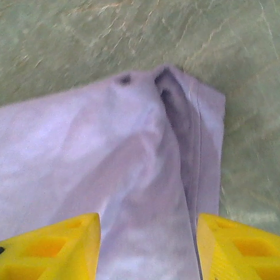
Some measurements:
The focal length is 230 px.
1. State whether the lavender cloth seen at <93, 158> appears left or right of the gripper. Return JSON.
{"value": "left"}
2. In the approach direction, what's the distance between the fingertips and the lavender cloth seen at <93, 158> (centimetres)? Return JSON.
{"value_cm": 8}
